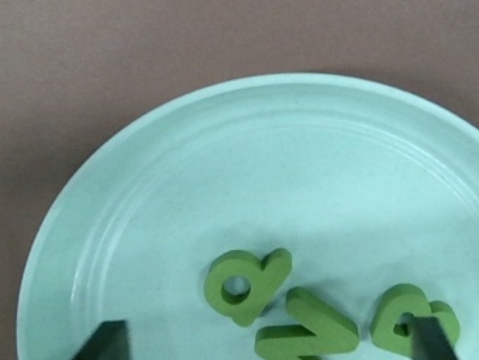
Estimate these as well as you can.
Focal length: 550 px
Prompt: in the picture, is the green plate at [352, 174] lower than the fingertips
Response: No.

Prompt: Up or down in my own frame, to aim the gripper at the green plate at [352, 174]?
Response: Up.

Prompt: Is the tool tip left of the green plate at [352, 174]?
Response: Yes.

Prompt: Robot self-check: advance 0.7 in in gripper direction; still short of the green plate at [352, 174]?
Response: Yes.

